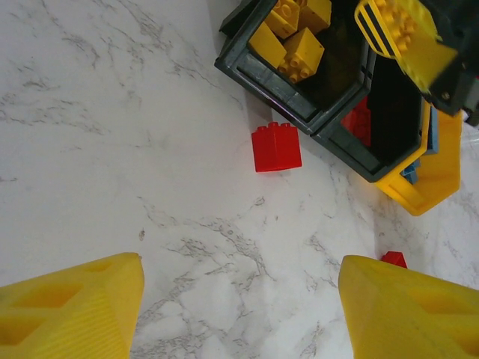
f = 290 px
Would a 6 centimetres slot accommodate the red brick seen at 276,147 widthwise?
Yes
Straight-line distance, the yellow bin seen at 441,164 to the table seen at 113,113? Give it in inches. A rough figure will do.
17 inches
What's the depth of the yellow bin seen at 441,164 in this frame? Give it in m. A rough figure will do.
0.42 metres
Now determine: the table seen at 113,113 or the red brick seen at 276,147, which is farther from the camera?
The red brick
